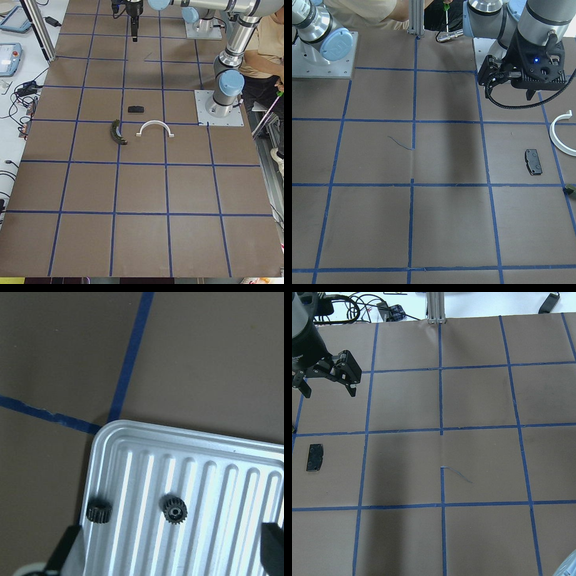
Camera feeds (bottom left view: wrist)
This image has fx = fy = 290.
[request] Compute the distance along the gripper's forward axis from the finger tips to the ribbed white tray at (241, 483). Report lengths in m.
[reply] 0.11
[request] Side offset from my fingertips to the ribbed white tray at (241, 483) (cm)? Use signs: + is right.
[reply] 7
